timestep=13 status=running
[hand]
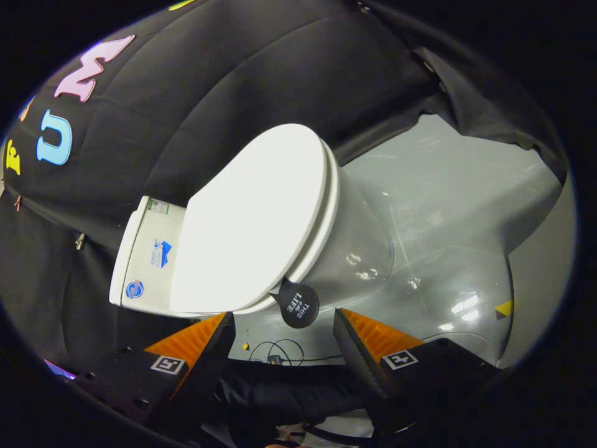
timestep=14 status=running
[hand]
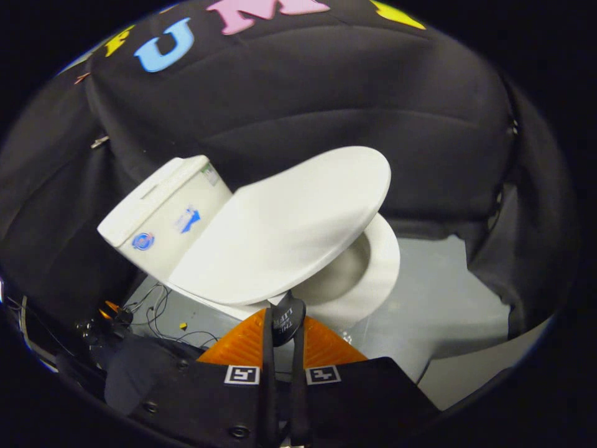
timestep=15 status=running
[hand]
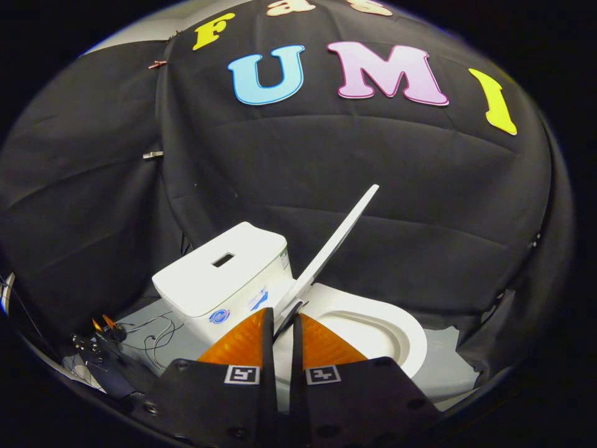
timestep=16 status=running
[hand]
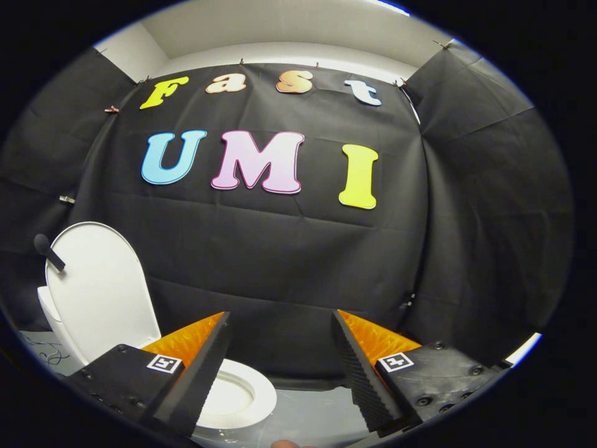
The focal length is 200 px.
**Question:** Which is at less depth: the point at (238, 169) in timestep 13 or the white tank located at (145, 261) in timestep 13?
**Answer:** Going with the point at (238, 169) in timestep 13.

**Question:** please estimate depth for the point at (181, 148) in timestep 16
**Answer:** Depth: 77 cm.

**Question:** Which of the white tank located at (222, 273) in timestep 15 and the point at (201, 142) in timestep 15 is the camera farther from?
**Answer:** The point at (201, 142) in timestep 15 is further.

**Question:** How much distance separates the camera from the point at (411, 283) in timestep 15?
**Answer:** Roughly 69 cm from the viewpoint.

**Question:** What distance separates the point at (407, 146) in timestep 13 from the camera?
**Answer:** Its depth is about 50 cm.

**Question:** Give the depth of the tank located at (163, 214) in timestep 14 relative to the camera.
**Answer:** It's roughly 39 cm from the lens.

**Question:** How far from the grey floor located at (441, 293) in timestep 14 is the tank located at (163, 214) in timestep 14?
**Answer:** It's about 81 cm.

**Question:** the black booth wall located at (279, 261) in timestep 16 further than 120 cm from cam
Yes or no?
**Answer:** No

